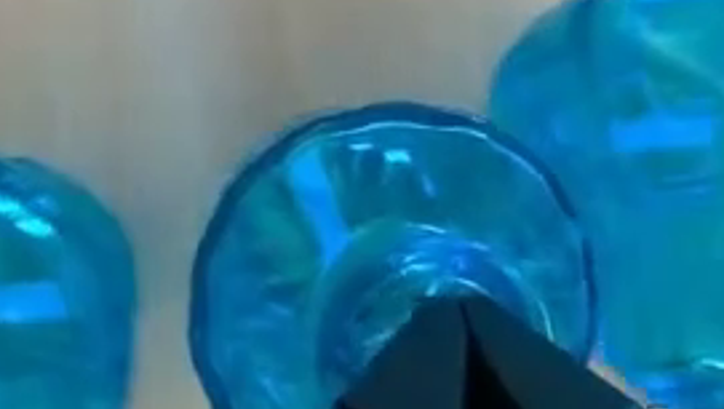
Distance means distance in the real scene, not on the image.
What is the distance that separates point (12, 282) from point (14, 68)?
9.1 centimetres

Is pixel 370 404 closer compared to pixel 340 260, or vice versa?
pixel 370 404

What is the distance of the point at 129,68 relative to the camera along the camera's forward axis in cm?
20.3

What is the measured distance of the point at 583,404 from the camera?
0.243 feet

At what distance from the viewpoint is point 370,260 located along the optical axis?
0.391ft

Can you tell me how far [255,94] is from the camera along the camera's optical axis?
0.682 feet

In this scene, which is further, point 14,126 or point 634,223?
point 14,126

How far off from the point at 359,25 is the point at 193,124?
4.6 centimetres

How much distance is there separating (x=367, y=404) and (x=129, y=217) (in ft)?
0.470

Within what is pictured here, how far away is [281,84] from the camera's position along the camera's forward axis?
8.21 inches

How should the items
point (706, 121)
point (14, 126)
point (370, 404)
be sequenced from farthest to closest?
1. point (14, 126)
2. point (706, 121)
3. point (370, 404)

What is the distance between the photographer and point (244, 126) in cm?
20.8

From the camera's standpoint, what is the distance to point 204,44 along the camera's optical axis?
20.5cm

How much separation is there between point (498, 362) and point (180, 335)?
0.140 meters

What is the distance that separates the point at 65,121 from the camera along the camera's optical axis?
0.202 m

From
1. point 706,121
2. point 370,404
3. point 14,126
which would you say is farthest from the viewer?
point 14,126

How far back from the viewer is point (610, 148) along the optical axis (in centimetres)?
12.8

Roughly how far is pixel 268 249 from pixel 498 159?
0.035m

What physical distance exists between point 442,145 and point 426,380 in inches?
1.88

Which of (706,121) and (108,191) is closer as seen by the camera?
(706,121)

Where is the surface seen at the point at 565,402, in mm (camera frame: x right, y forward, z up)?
(18, 75, -17)

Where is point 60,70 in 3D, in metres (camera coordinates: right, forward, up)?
(-0.069, 0.201, 0.031)

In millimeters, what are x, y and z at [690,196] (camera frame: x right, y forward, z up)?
(46, 119, 1)
